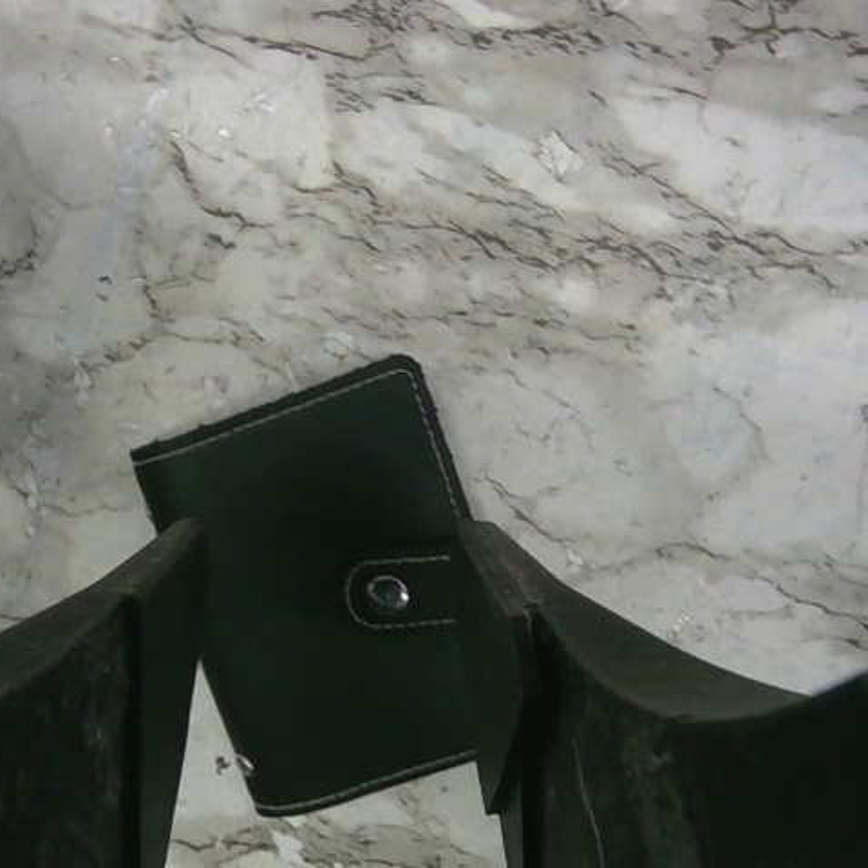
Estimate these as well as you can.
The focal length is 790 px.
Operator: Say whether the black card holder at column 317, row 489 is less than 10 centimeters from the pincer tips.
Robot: yep
